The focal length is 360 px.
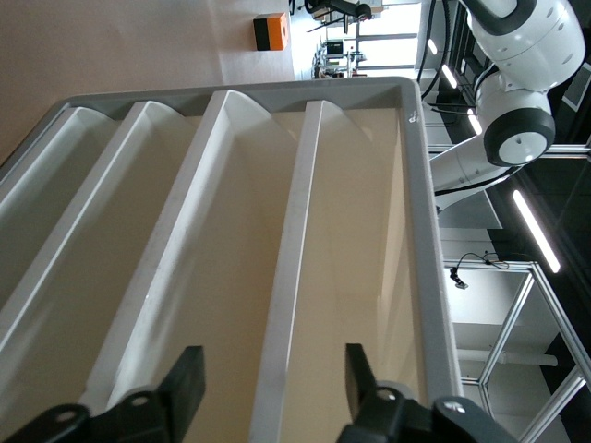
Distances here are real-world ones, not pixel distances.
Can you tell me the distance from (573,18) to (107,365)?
0.702 metres

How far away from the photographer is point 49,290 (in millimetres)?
191

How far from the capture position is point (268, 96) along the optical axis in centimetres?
26.5

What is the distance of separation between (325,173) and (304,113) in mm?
50

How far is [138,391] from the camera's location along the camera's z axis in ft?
0.382

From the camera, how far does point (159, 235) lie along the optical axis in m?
0.182

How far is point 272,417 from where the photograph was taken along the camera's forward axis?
0.138 meters

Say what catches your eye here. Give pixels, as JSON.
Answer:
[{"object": "top drawer", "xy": [355, 231]}]

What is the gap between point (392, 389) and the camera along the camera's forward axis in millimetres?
114

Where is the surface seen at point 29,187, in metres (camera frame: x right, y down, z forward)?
(-0.185, -0.026, 0.243)

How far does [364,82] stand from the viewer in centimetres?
25.5

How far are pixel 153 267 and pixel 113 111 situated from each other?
184 millimetres

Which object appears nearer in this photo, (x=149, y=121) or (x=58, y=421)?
(x=58, y=421)

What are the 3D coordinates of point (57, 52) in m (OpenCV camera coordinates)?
(-0.201, -0.145, 0.296)

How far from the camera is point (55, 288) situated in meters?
0.194

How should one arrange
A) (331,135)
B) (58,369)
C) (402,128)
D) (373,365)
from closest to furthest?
(58,369), (402,128), (331,135), (373,365)

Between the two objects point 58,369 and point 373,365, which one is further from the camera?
point 373,365

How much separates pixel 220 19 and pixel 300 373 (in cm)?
62.9
